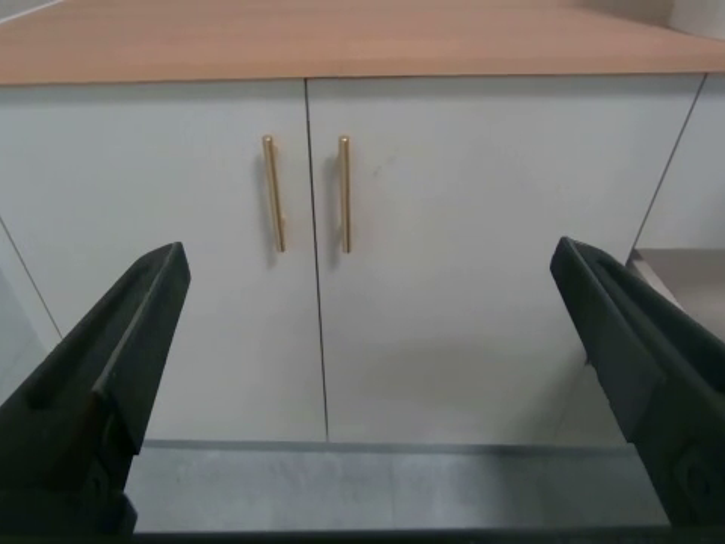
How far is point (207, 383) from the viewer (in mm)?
791

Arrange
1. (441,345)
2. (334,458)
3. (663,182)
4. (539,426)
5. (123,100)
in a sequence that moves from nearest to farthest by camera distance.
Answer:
(123,100), (663,182), (441,345), (539,426), (334,458)

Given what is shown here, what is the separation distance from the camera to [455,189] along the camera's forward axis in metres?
0.578

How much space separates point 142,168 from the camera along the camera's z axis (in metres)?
0.555

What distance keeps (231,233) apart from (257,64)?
21.4cm

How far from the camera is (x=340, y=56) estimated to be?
19.30 inches

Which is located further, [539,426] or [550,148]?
[539,426]

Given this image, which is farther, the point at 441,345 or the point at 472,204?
the point at 441,345

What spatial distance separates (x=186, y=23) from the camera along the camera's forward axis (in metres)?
0.664

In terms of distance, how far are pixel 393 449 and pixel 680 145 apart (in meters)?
0.733

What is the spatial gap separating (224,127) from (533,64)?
32.3 centimetres

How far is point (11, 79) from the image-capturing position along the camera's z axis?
1.594 feet

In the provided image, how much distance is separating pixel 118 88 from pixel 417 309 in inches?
17.96

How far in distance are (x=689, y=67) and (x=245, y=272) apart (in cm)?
54.2

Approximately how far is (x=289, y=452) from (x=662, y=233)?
770 millimetres

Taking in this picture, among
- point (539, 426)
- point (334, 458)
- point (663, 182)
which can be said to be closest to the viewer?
point (663, 182)

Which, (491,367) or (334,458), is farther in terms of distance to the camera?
(334,458)

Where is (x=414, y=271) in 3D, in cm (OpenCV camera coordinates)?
(6.7, -0.1, 65.4)

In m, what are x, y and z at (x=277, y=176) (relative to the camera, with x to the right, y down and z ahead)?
(-0.100, -0.111, 0.565)

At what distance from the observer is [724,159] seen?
0.565 m

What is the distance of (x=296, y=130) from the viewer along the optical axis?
1.744 ft

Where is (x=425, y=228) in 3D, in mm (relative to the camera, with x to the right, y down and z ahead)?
(75, -53, 612)

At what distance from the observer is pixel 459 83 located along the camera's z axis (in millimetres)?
502
